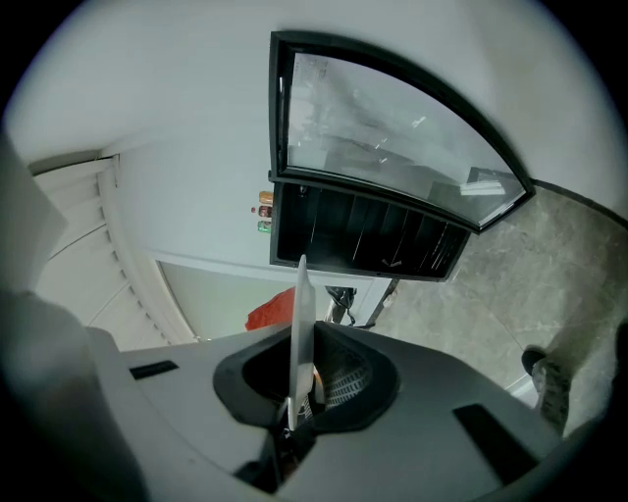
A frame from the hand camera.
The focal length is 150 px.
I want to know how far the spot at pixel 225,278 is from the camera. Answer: approx. 49.5 in
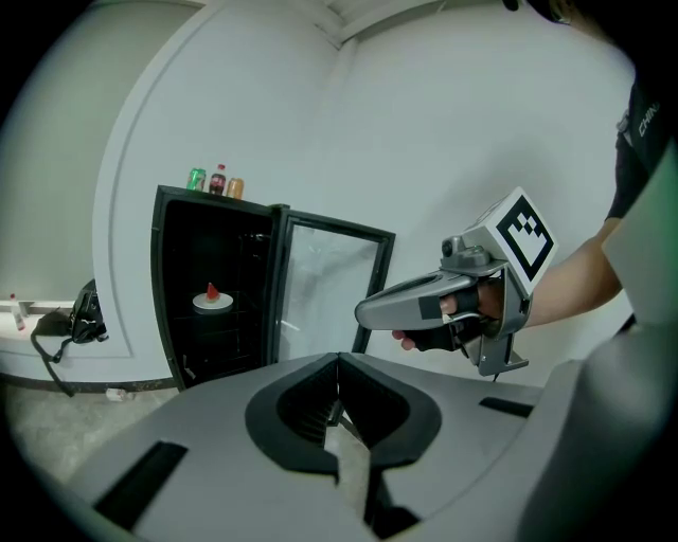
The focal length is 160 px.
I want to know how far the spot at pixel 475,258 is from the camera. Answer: approx. 4.4 in
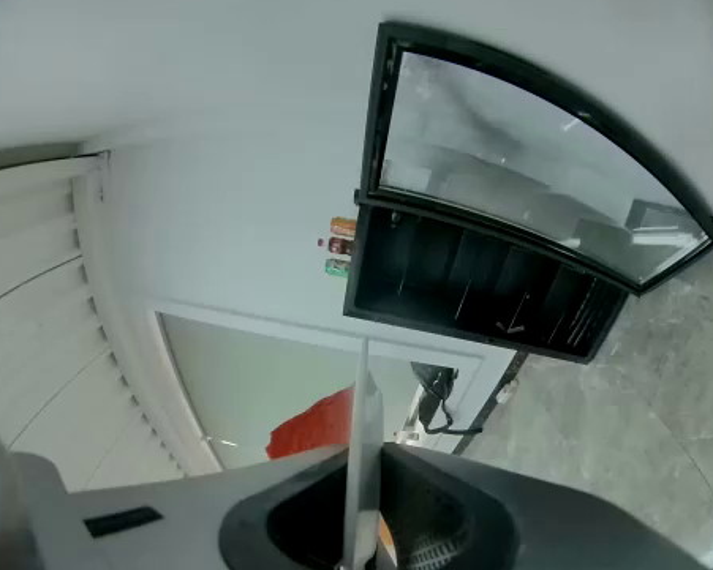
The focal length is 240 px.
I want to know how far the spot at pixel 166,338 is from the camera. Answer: approx. 59.0 in
